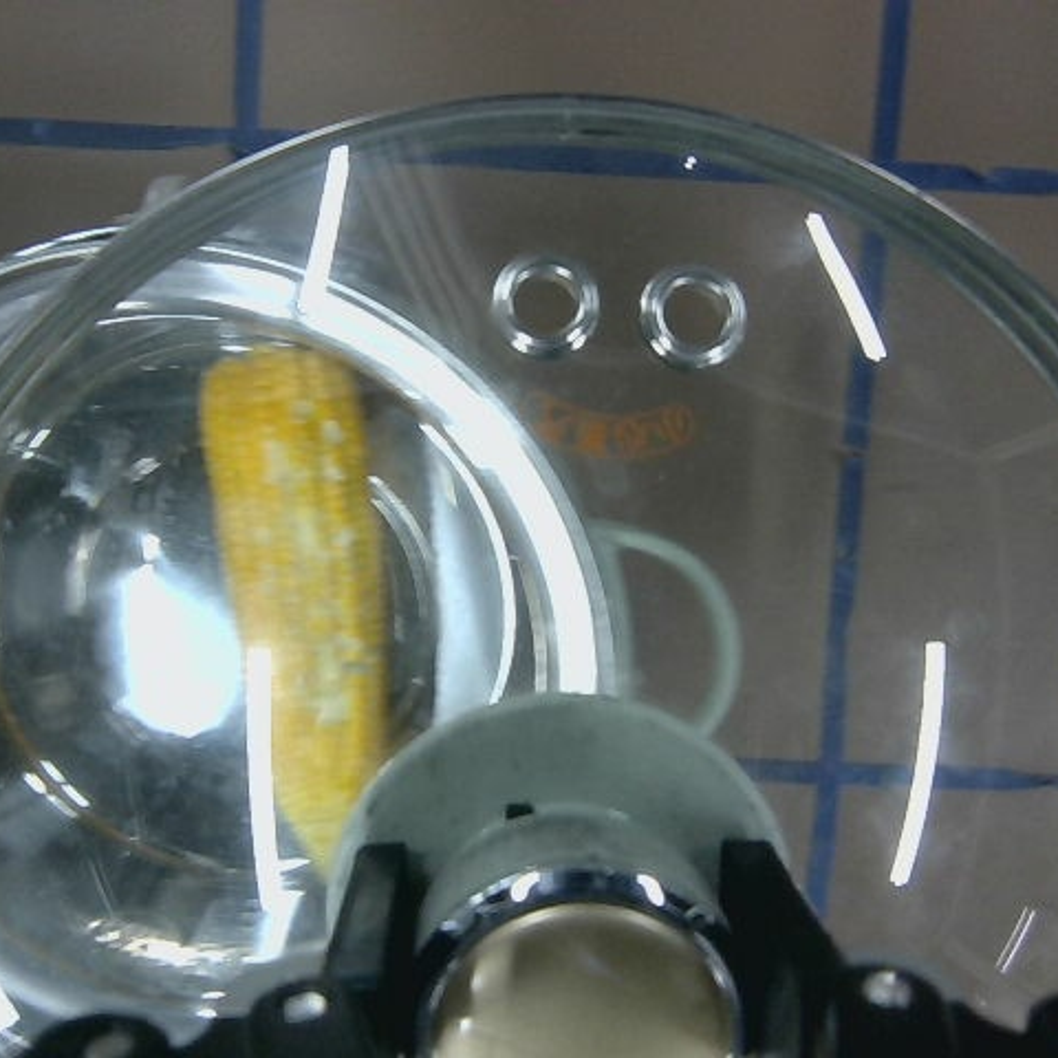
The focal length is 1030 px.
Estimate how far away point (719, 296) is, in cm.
39.5
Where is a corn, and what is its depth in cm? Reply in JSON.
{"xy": [278, 408], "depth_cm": 30.7}
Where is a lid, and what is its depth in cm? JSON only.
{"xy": [470, 406], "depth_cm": 26.3}
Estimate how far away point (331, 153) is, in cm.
18.3
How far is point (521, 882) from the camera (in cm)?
13.0
